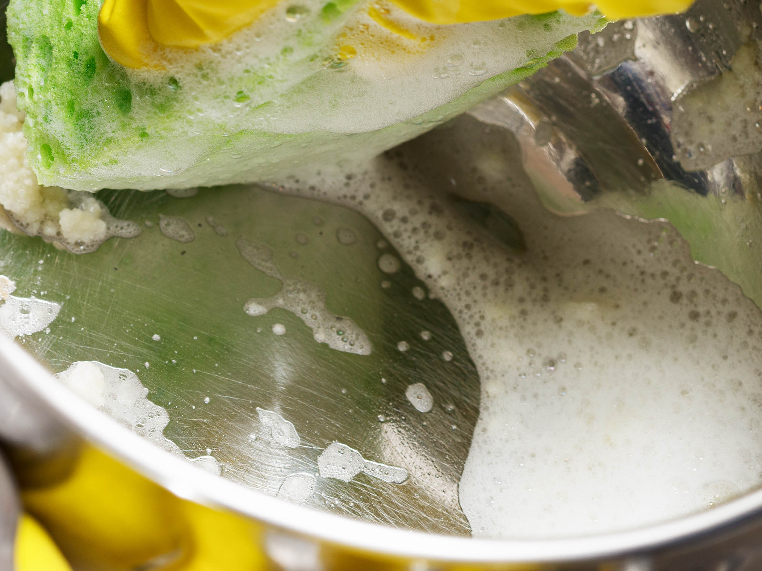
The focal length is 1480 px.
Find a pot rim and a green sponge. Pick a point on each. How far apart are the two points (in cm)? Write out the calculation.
Pot rim: pixel (179, 467), depth ≈ 19.9 cm
Green sponge: pixel (256, 70), depth ≈ 25.9 cm
Offset across the image ≈ 5.4 cm
Depth offset = 25.9 - 19.9 = 6.0 cm
Total distance = √(offset across the image² + depth offset²) = √(5.4² + 6.0²) = 8.1 cm
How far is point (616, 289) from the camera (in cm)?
32.9
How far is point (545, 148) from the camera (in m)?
0.353
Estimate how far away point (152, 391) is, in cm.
29.9
